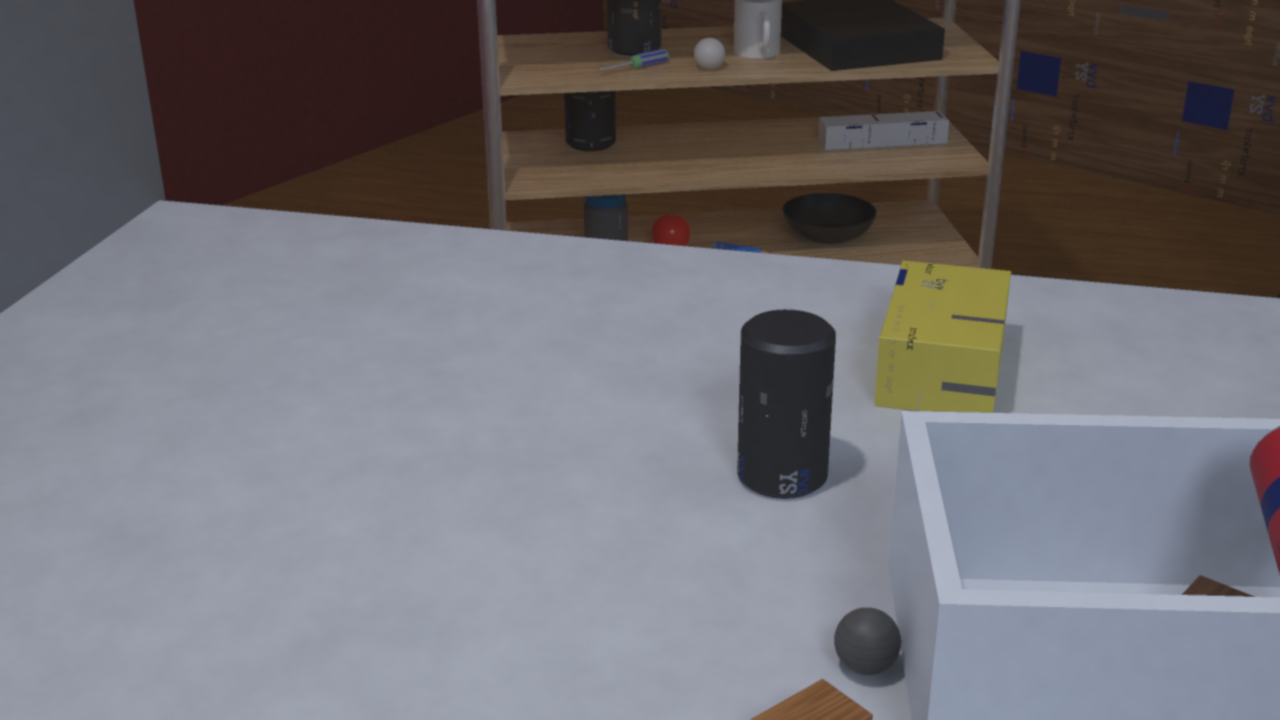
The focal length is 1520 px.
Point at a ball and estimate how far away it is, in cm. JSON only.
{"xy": [867, 641], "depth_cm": 89.0}
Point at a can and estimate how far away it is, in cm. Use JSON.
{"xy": [785, 402], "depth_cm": 104.5}
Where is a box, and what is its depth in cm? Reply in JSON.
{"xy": [942, 339], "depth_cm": 117.1}
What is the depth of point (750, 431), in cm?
106.9
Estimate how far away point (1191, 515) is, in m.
0.961
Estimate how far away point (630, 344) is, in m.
1.303
